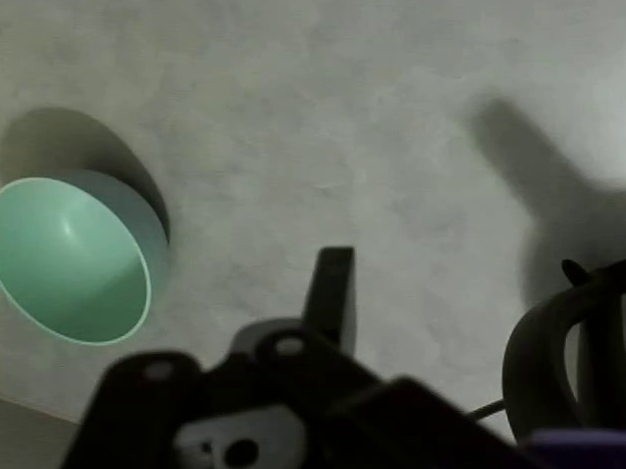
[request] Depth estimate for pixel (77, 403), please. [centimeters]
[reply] 82.7 centimeters
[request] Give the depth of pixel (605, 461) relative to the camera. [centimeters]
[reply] 9.0 centimeters
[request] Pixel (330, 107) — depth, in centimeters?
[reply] 54.8 centimeters
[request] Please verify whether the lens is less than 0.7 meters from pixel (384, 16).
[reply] yes
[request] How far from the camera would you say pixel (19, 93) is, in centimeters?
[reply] 65.3 centimeters
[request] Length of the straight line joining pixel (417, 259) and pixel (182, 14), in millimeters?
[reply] 258 millimeters
